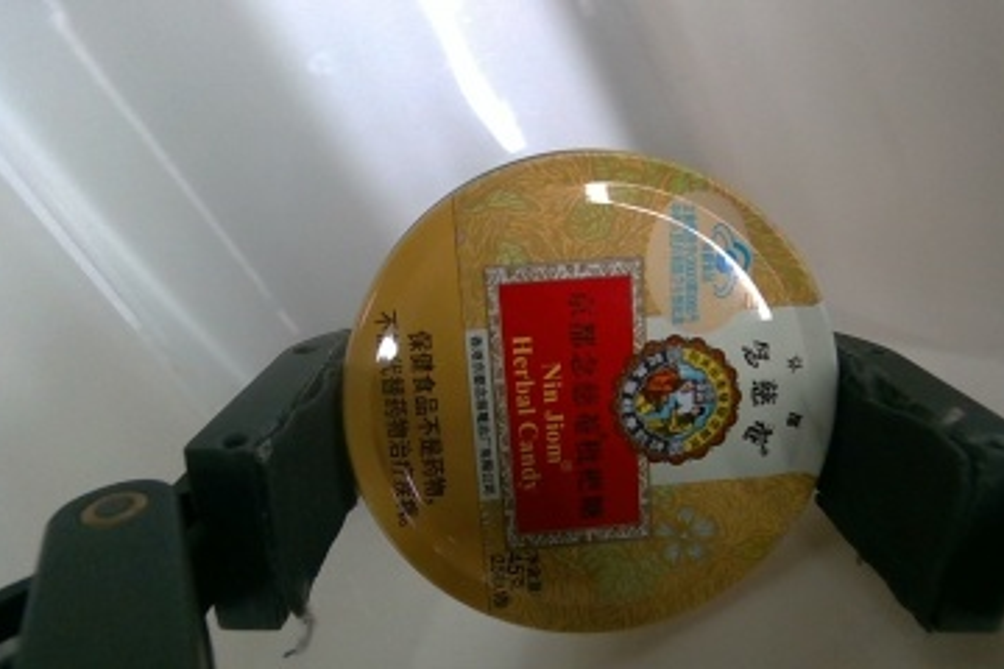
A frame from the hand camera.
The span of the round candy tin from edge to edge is 68 millimetres.
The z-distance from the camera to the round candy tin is 82 millimetres.
